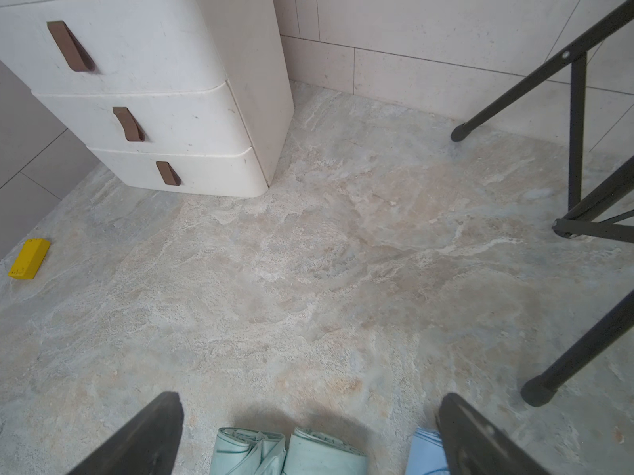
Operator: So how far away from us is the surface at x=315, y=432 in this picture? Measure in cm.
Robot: 23.7 centimeters
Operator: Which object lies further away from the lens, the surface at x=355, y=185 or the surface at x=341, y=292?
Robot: the surface at x=355, y=185
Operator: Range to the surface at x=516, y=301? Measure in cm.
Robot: 28.7 centimeters
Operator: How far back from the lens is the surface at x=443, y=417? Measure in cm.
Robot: 8.8 centimeters
